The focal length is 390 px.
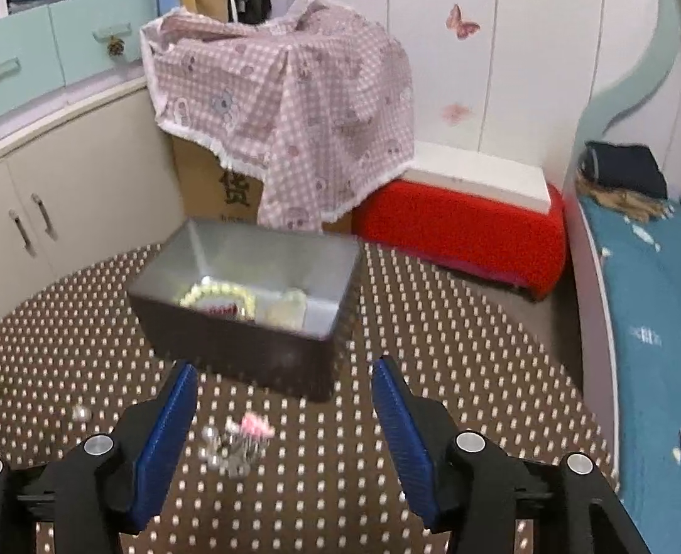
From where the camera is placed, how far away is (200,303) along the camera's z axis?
0.32 meters

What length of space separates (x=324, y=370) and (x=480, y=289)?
4.232 ft

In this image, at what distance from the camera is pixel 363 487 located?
0.671 ft

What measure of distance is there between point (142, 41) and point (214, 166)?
43.1 centimetres

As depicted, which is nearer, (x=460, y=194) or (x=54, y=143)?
(x=54, y=143)

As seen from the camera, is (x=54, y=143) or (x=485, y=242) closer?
(x=54, y=143)

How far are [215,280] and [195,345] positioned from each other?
10.0cm

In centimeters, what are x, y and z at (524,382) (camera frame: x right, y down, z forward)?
(14.1, 7.7, 26.2)

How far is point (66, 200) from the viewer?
751 mm

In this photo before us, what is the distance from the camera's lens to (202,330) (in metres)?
0.23

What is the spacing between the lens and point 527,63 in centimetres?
114.2

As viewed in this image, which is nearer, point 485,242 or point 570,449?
point 570,449

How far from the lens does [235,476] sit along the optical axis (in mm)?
204

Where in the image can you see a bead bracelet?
(220, 292)

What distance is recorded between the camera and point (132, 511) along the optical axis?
0.06 metres

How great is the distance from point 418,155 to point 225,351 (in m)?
1.26

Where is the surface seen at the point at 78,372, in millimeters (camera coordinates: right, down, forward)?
(-205, 78, 251)

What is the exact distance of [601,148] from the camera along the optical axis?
1061mm
